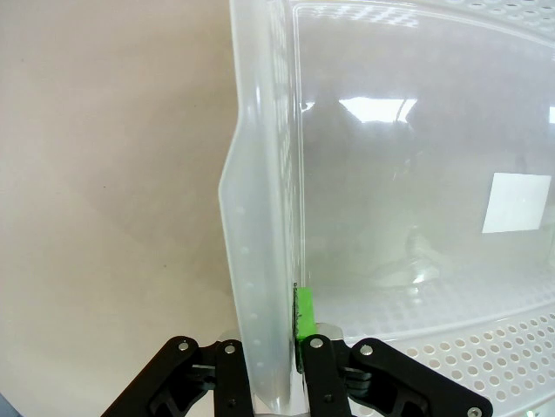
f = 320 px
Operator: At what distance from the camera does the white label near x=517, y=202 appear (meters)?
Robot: The camera is 0.168 m from the white label near x=517, y=202.
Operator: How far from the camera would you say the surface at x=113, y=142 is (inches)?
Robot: 5.8 in.
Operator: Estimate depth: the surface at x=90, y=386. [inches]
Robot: 8.8 in.
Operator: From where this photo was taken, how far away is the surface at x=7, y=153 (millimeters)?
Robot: It's 144 mm away.
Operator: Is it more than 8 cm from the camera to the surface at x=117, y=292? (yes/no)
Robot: Yes
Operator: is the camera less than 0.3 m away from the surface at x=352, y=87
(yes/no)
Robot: Yes
